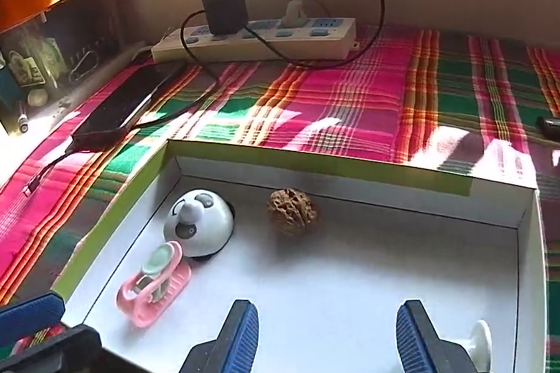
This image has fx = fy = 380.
1. Measuring in pixels up from the bottom edge of the photo, is the white knob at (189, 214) at a greater height than the pink clip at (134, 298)?
(1) no
(2) yes
2
2. Passing an item from the spot of the pink clip to the spot of the walnut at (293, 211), which image direction does it move: right or left?
(1) right
(2) left
1
3. Looking at a see-through print of this image from behind, is the pink clip to the left or right of the walnut?
(1) left
(2) right
2
4. To spot the white knob near the end of an edge-to-edge sweep of the photo, should the sweep begin at the left or right edge?
(1) right
(2) left
1
5. If the photo were flipped upside down, which of the walnut or the pink clip would end up nearer the bottom edge?
(1) the walnut
(2) the pink clip
1
6. Want the white knob farther from the image centre? Push it from which side, right or left?
(1) left
(2) right
2
